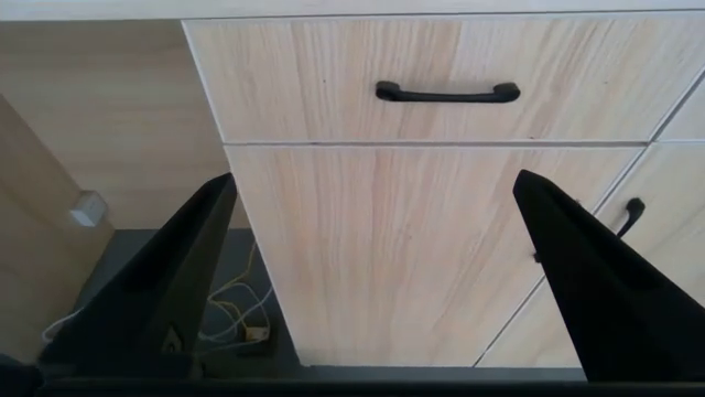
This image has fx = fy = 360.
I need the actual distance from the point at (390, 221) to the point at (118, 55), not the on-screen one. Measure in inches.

Approximately 30.9 in.

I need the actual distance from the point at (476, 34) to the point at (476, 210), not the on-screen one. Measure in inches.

Approximately 9.0 in.

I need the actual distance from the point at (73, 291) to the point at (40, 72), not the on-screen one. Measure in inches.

Approximately 26.4 in.

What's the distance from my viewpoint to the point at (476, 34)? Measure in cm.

Approximately 28.3 cm.

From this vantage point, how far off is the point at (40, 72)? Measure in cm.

Approximately 86.4 cm.

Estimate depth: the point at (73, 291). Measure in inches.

Approximately 44.8 in.

